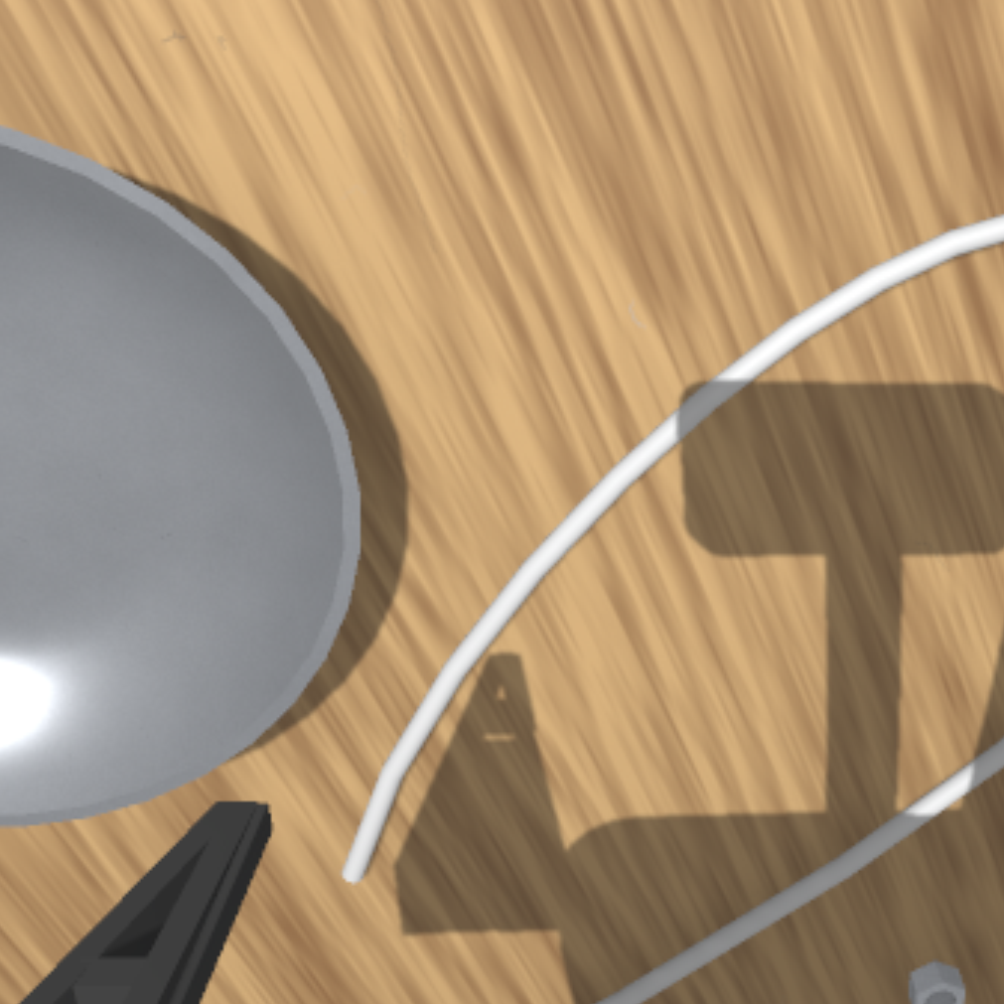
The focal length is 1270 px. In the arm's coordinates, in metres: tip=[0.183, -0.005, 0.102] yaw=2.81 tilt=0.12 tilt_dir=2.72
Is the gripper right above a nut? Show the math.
Nut: at (936, 990)
Where the gripper would land: (630, 373)
Gap right in the picture ≈ 0.074 m
Gap up in the picture ≈ -0.175 m
Picture right, in the arm's axes = (cos(yaw), sin(yaw)) = (cos(2.81), sin(2.81)) = (-0.946, 0.326)
Picture up, in the arm's axes = (-sin(yaw), cos(yaw)) = (-0.326, -0.946)
Move = gap right × picture right + gap up × picture up = 0.074 × (-0.946, 0.326) + (-0.175) × (-0.326, -0.946) = (-0.013, 0.190) m
Goal = tip + move = (0.183, -0.005) + (-0.013, 0.190) = (0.170, 0.185) m
Distance to move = √((-0.013)² + 0.190²) = 0.190 m
Lined up (within 0.02 m)? 0.190 ≥ 0.02, so no
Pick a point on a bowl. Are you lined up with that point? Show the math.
Bowl: at (10, 478)
Where the gripper would land: (630, 373)
Gap right in the picture ≈ -0.121 m
Gap up in the picture ≈ -0.014 m
Picture right, in the arm's axes = (cos(yaw), sin(yaw)) = (cos(2.81), sin(2.81)) = (-0.946, 0.326)
Picture up, in the arm's axes = (-sin(yaw), cos(yaw)) = (-0.326, -0.946)
Move = gap right × picture right + gap up × picture up = -0.121 × (-0.946, 0.326) + (-0.014) × (-0.326, -0.946) = (0.119, -0.026) m
Goal = tip + move = (0.183, -0.005) + (0.119, -0.026) = (0.302, -0.031) m
Distance to move = √(0.119² + (-0.026)²) = 0.122 m
Lined up (within 0.02 m)? 0.122 ≥ 0.02, so no
